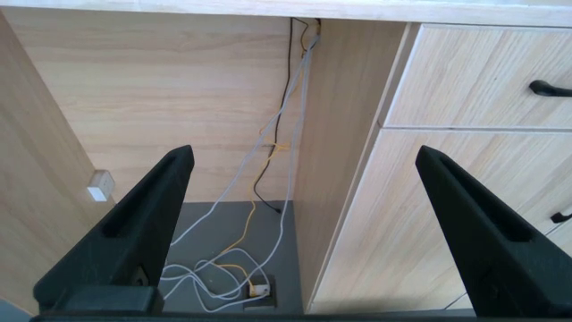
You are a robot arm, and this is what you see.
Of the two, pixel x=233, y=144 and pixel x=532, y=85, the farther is pixel x=233, y=144.
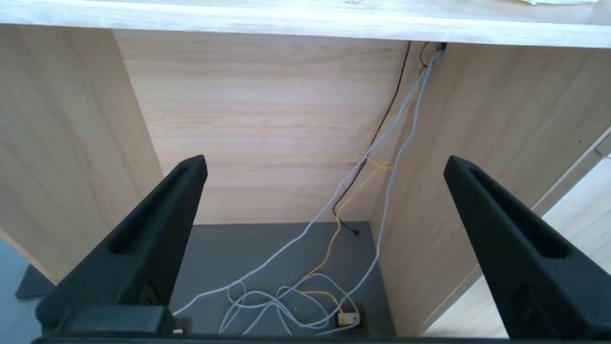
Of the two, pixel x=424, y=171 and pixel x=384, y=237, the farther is pixel x=384, y=237.
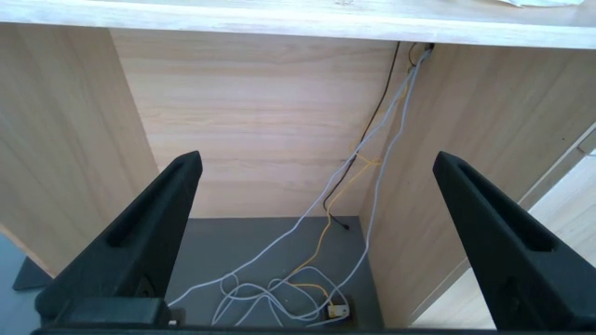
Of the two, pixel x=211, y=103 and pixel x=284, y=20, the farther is pixel x=211, y=103.
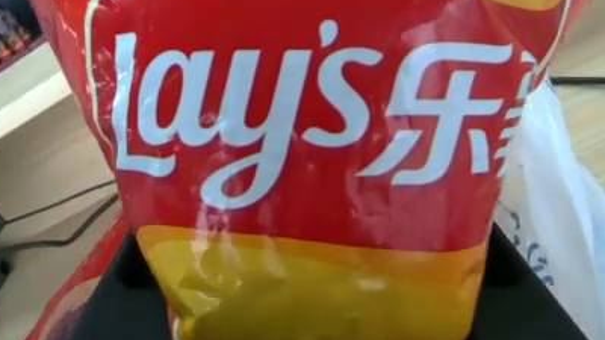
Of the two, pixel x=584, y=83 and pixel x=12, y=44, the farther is pixel x=12, y=44.
